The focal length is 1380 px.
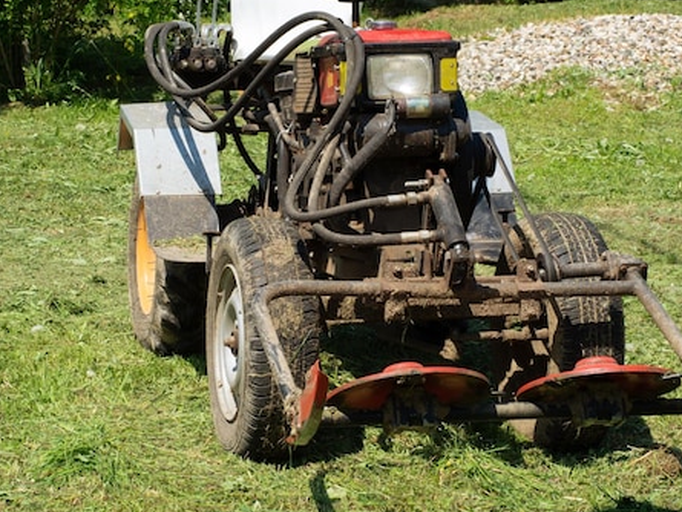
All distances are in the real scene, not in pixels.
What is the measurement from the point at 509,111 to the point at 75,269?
5745 mm

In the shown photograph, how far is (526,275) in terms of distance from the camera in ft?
15.9

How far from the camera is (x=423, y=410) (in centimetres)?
416

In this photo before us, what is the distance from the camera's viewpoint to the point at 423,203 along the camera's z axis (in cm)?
483

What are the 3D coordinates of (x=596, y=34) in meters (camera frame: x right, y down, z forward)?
(2.75, -2.38, 14.91)

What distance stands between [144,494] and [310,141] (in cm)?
153

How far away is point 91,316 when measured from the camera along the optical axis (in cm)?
697

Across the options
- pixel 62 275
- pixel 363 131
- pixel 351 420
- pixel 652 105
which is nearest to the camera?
pixel 351 420

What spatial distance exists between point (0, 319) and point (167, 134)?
1352 millimetres

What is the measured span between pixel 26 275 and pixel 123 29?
24.0 ft

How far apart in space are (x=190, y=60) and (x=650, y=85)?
7767 mm

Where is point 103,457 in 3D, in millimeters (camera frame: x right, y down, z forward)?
(-853, 724, 4931)

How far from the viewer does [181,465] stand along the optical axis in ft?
16.3

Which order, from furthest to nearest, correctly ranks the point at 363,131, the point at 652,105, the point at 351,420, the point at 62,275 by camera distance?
the point at 652,105, the point at 62,275, the point at 363,131, the point at 351,420

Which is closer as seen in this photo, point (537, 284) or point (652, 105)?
point (537, 284)

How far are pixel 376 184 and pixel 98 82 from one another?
30.5 ft

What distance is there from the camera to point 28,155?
1090cm

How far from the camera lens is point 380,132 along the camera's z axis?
15.7ft

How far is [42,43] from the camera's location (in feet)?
43.0

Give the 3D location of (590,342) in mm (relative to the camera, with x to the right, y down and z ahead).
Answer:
(872, 302, 4856)

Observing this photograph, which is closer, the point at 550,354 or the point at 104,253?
the point at 550,354

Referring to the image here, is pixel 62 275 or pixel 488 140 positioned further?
pixel 62 275

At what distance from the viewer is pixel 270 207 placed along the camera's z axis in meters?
5.99
